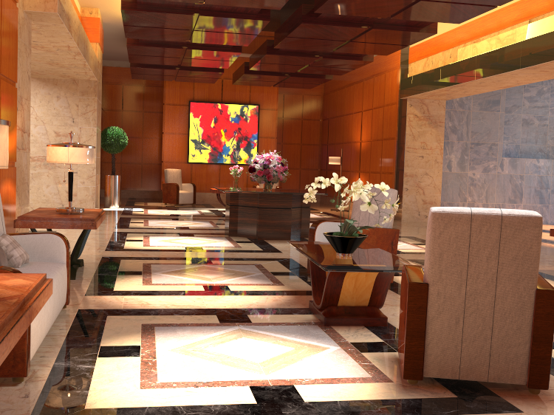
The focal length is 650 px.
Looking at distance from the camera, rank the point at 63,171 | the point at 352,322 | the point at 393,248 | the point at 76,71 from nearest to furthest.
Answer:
1. the point at 352,322
2. the point at 393,248
3. the point at 76,71
4. the point at 63,171

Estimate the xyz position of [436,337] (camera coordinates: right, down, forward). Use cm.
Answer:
(83, 68, 343)

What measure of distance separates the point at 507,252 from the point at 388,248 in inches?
121

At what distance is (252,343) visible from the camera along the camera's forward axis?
419 centimetres

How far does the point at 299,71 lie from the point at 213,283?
939 cm

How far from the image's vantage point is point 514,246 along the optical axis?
328 cm

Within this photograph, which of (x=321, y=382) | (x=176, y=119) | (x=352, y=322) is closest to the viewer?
(x=321, y=382)

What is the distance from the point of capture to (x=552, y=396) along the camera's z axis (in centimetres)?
343

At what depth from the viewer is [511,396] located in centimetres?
339

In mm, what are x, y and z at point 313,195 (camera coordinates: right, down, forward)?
(260, -87, 4680)

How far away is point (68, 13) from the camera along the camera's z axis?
8.09m

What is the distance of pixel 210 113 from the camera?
1825 cm

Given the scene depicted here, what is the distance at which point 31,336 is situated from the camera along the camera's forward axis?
339 centimetres

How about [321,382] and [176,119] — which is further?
[176,119]

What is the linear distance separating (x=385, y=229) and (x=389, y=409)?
3309 millimetres

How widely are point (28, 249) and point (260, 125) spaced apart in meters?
14.1

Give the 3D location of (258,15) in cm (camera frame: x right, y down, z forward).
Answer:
(-27, -284, 965)

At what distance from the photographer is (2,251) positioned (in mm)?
4083

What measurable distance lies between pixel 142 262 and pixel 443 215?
4.74 m

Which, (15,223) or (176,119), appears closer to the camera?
(15,223)

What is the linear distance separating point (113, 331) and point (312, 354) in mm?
1360

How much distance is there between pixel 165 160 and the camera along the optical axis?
18157mm
